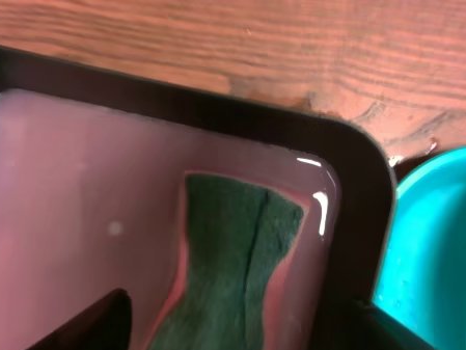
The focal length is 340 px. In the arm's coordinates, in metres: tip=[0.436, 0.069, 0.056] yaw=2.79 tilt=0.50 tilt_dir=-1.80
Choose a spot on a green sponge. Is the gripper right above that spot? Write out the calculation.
Green sponge: pixel (242, 219)
Going straight down, the gripper lands at: (242, 268)
Error right in the image ≈ 0.000 m
Error up in the image ≈ 0.022 m
Image right, in the arm's axes = (cos(yaw), sin(yaw)) = (cos(2.79), sin(2.79)) = (-0.939, 0.344)
Image up, in the arm's axes = (-sin(yaw), cos(yaw)) = (-0.344, -0.939)
Move = error right × image right + error up × image up = 0.000 × (-0.939, 0.344) + 0.022 × (-0.344, -0.939) = (-0.008, -0.021) m
Target = tip + move = (0.436, 0.069) + (-0.008, -0.021) = (0.428, 0.048) m
Distance to move = √((-0.008)² + (-0.021)²) = 0.022 m
Lined up (within 0.02 m)? 0.022 ≥ 0.02, so no
